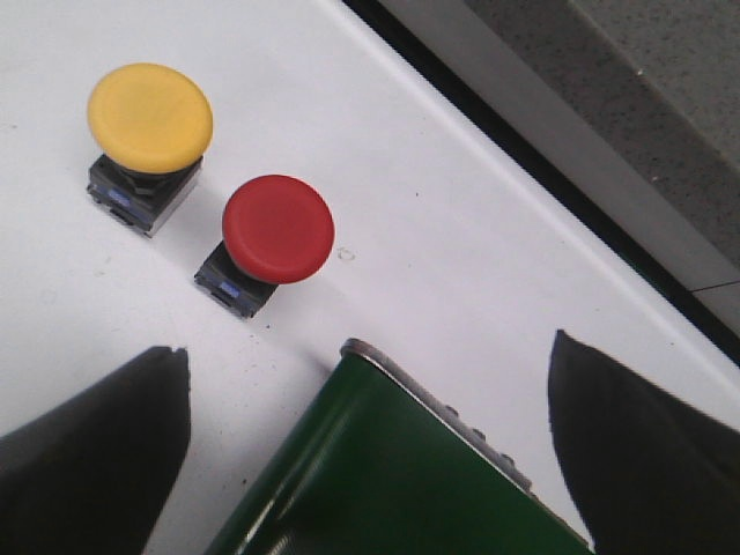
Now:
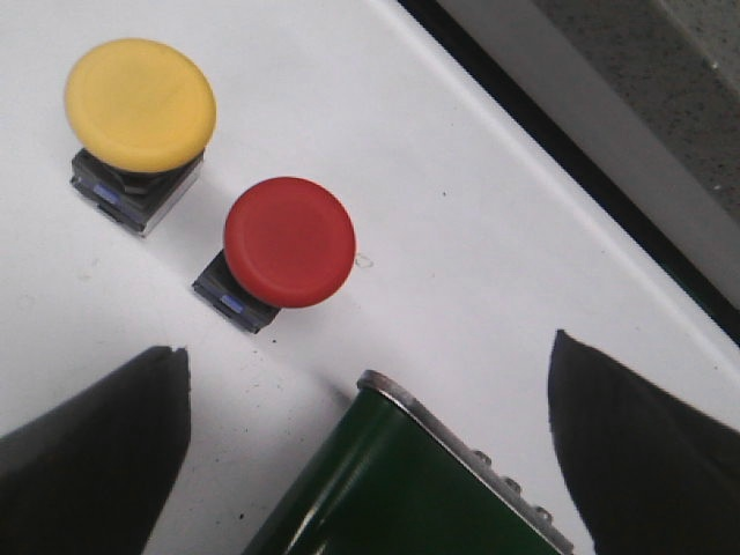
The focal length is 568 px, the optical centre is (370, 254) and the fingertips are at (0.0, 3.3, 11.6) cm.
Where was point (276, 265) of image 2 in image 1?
[268, 246]
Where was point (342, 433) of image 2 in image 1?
[324, 396]
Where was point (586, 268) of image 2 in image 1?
[548, 257]
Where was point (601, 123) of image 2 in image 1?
[553, 127]
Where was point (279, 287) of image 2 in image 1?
[270, 265]
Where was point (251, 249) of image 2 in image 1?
[245, 234]
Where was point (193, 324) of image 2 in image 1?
[196, 313]
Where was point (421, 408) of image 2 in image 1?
[395, 366]
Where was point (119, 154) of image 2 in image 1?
[133, 157]
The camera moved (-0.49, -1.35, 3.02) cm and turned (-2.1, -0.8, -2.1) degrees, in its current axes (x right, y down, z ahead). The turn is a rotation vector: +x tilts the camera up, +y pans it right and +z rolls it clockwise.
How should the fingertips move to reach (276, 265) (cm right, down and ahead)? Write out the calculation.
In image 1: (268, 246)
Lens distortion: small
Without the rotation = (268, 246) rotated by (2.1, 0.8, 2.1) degrees = (277, 222)
Shift in y = 222 - 265 = -43 px
Pixels from centre = 222 - 254 = -32 px
Depth = (focal length × move down - pixels from centre × move ahead) / shift = (568 × (-1.35) - (-32) × 3.02) / (-43) = (-766.8 - (-96.64)) / (-43) = -670.16 / (-43) = 15.6 cm
Right of the camera = (x - centre x) × depth / focal length = (276 - 370) × 15.6 / 568 = -2.6 cm
Down from the camera = (y - centre y) × depth / focal length = (265 - 254) × 15.6 / 568 = 0.3 cm
From the fingertips = (right, down, depth) - fingertips = (-2.6, 0.3, 15.6) - (0.0, 3.3, 11.6) = (-2.6, -3.0, 4.0) cm
Would the fingertips close on that exact spot? no
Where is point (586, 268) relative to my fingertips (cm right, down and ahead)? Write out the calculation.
In image 1: (548, 257)
Lens distortion: small
Without the rotation = (548, 257) rotated by (2.1, 0.8, 2.1) degrees = (557, 243)
Shift in x = 557 - 586 = -29 px
Pixels from centre = 557 - 370 = 187 px
Depth = (focal length × move right - pixels from centre × move ahead) / shift = (568 × (-0.49) - 187 × 3.02) / (-29) = (-278.32 - 564.74) / (-29) = -843.06 / (-29) = 29.1 cm
Right of the camera = (x - centre x) × depth / focal length = (586 - 370) × 29.1 / 568 = 11.1 cm
Down from the camera = (y - centre y) × depth / focal length = (268 - 254) × 29.1 / 568 = 0.7 cm
From the fingertips = (right, down, depth) - fingertips = (11.1, 0.7, 29.1) - (0.0, 3.3, 11.6) = (11.1, -2.6, 17.5) cm
Would the fingertips close on that exact spot? no
